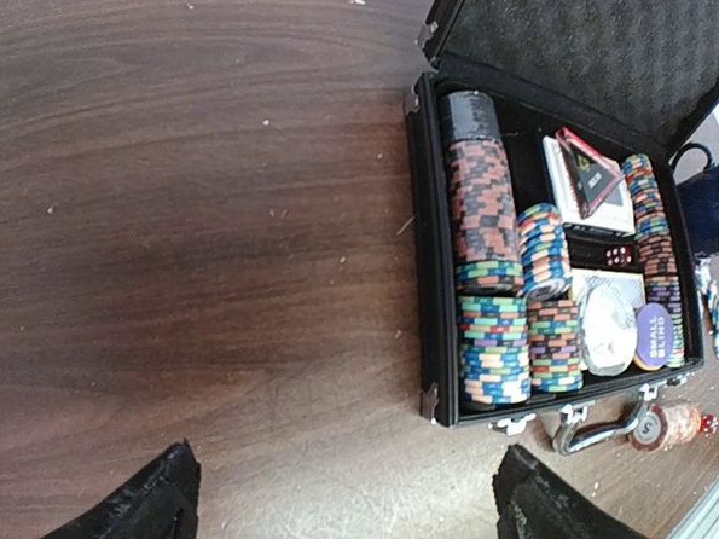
**If the next step is backing off from the handle @ (569,439), which way, left or right in the camera image, should the gripper head?**
left

**Suppose a toy car drives from the handle @ (569,439) straight to the photo's left side. Does it have to cross the middle of the photo?**
yes

**To move the case @ (596,48) farther from the middle of the picture, which way would it have to go, right or left?**
right

